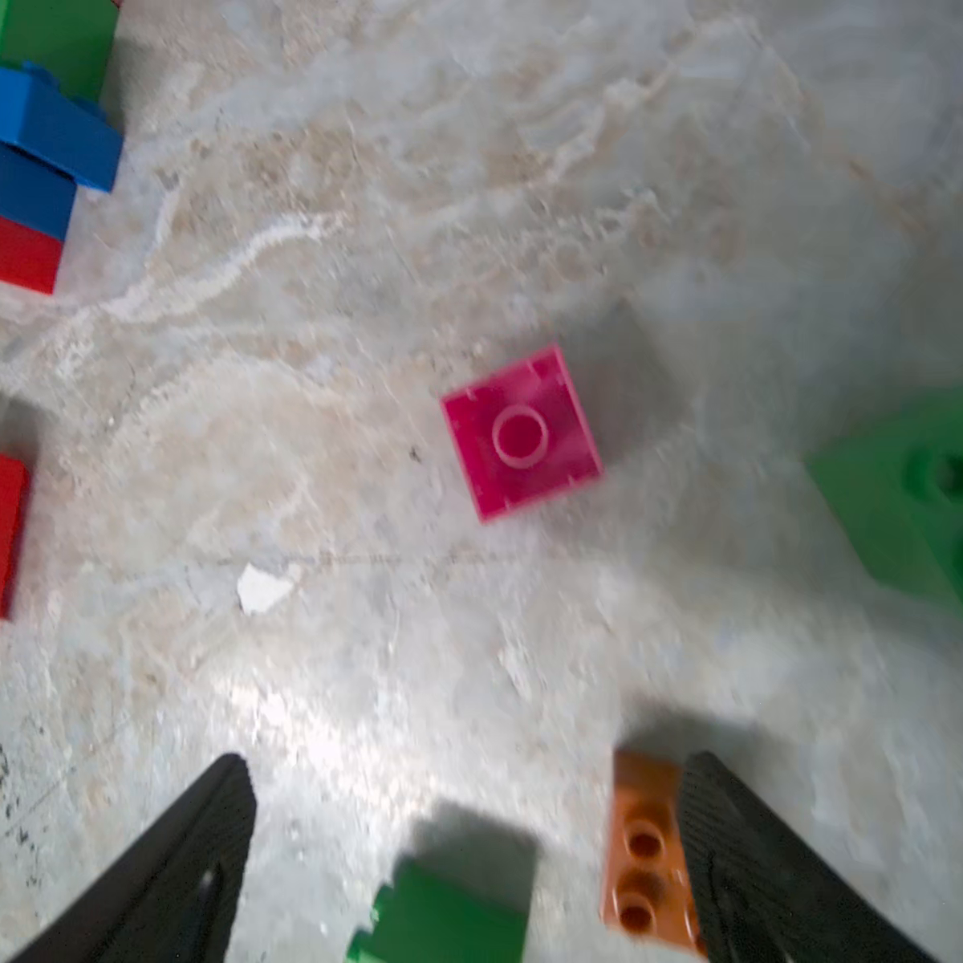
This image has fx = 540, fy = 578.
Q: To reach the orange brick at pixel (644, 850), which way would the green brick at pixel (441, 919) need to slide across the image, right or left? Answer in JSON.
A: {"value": "right"}
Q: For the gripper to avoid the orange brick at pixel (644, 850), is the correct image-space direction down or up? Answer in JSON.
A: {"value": "up"}
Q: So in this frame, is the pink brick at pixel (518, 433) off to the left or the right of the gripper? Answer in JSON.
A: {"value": "right"}
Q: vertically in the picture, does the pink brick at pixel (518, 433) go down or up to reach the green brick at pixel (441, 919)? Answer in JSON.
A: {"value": "down"}
